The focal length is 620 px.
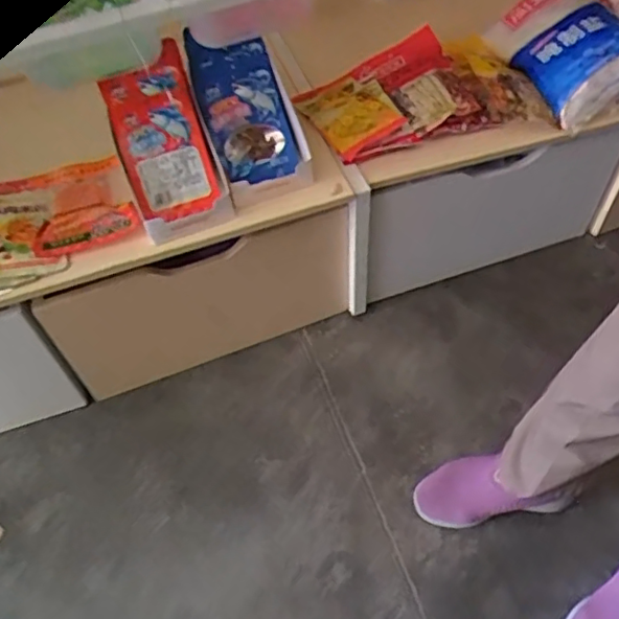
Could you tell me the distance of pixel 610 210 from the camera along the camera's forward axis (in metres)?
1.174

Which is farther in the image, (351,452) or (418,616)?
(351,452)

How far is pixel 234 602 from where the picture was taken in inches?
35.14

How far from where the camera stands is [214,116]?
873 mm

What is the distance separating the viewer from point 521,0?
3.400ft

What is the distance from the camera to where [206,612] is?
34.83 inches

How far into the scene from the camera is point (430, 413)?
3.464 feet

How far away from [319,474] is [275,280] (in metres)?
0.321

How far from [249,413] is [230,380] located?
70 mm

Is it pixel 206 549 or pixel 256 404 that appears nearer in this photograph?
pixel 206 549

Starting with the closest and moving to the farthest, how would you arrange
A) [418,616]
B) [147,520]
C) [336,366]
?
[418,616] < [147,520] < [336,366]

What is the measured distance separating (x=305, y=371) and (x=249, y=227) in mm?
317

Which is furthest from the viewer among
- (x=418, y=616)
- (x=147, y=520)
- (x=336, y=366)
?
(x=336, y=366)

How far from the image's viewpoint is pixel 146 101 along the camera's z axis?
831mm

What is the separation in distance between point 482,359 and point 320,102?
0.520 meters

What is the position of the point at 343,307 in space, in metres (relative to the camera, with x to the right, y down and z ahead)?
(0.062, -0.003, 1.143)

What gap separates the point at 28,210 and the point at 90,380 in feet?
1.012

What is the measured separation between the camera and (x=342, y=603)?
88.5 centimetres

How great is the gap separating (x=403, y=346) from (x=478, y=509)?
32.1 cm

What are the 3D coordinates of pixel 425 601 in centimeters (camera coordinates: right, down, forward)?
(16.3, 41.3, 88.1)

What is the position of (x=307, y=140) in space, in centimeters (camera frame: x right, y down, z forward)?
(-0.2, -23.5, 86.9)

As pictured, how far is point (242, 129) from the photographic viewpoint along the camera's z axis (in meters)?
0.884

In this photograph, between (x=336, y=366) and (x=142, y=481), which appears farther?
(x=336, y=366)
